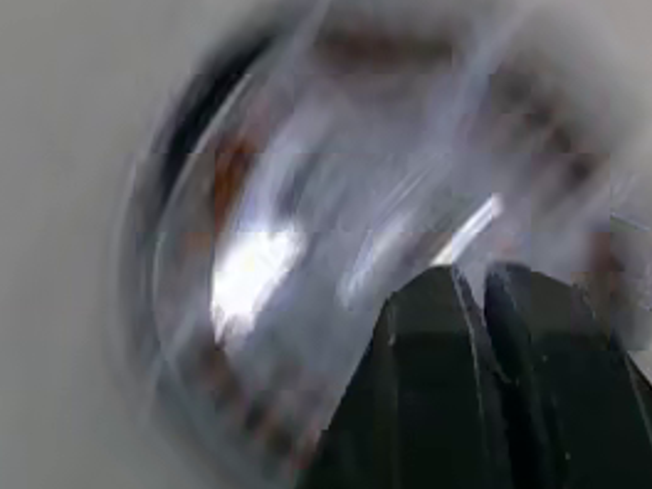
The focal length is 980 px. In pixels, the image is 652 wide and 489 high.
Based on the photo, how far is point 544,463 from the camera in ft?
0.21

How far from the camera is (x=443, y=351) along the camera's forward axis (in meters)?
0.07

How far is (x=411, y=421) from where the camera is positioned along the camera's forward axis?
0.07 meters

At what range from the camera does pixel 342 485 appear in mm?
66

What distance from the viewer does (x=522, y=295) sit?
8.1 cm
